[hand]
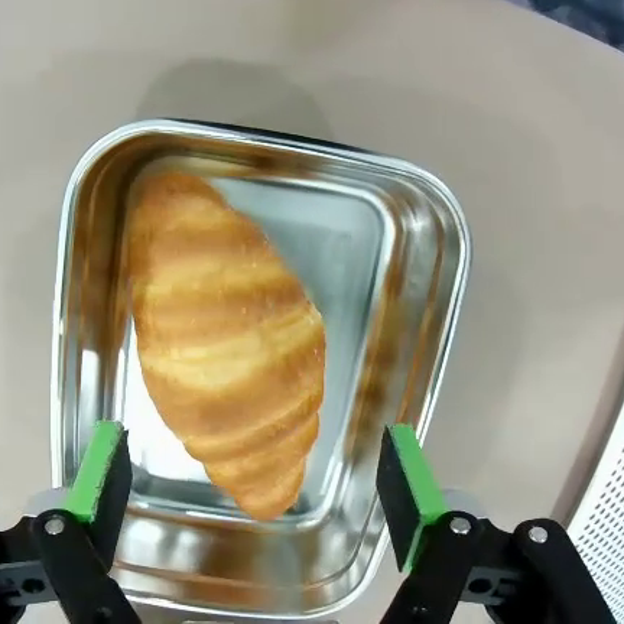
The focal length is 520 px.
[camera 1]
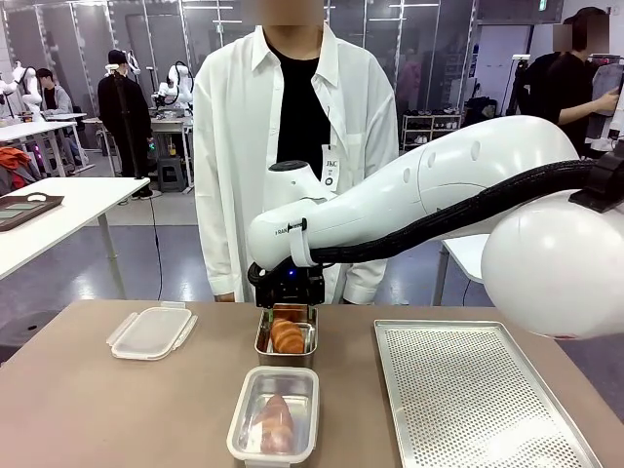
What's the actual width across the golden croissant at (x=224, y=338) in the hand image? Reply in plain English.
Width-wise, the golden croissant at (x=224, y=338) in the hand image comes in at 0.068 m.
